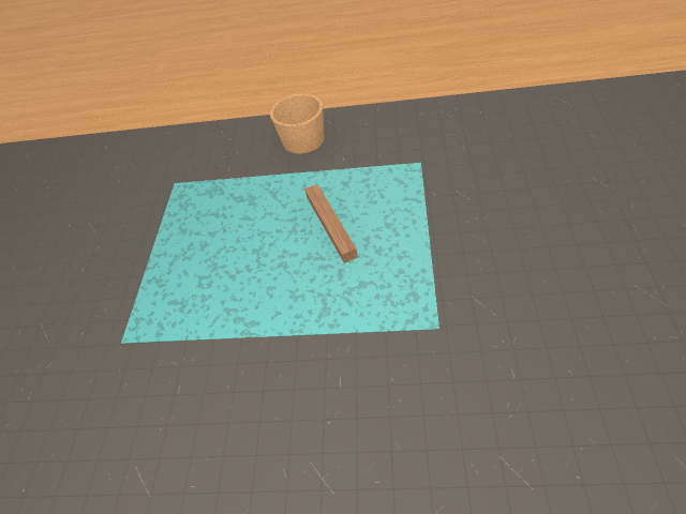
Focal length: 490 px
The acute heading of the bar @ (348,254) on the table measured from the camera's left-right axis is 67 deg.
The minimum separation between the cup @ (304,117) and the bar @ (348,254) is 85 mm.
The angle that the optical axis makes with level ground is 51 deg.
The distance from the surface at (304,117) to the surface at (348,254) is 267 mm.
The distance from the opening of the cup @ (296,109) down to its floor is 48 mm.
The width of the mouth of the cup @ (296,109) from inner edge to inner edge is 65 mm.
